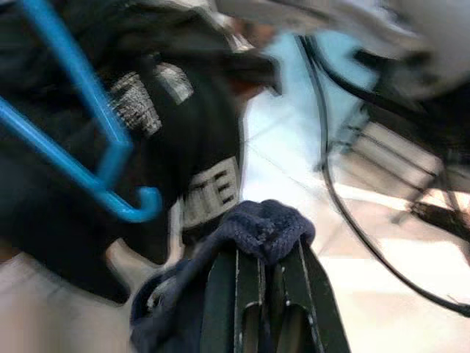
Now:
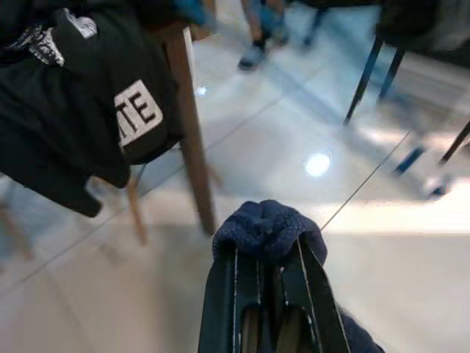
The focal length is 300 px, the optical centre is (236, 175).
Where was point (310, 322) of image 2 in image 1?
on the gripper
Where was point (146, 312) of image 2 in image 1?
out of view
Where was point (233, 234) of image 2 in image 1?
on the gripper
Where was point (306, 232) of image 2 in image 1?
on the gripper
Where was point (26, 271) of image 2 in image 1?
out of view
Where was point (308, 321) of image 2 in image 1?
on the gripper
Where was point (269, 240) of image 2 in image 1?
on the gripper
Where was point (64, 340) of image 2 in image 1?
out of view
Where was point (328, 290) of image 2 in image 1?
on the gripper
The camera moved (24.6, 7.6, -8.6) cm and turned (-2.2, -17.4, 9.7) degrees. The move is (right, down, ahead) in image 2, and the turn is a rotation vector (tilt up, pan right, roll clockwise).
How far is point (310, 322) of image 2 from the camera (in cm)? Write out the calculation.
In image 1: it moves with the camera, so can't triangulate
Depth ≈ 6.5 cm
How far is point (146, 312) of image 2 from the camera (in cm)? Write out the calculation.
In image 1: out of view, so can't triangulate
Depth ≈ 85.7 cm
